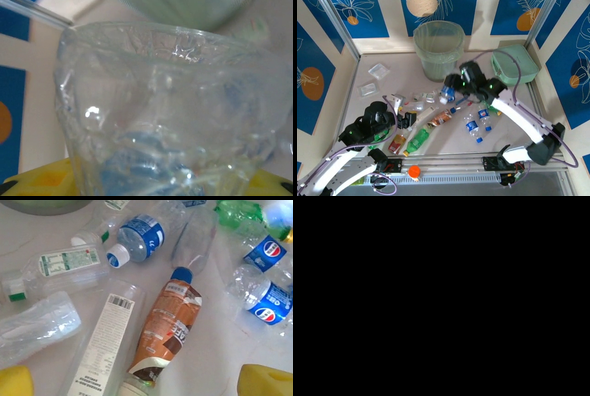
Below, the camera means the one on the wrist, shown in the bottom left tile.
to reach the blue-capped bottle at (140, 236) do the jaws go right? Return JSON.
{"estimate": true}
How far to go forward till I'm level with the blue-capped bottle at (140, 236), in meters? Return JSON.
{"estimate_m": 0.298}
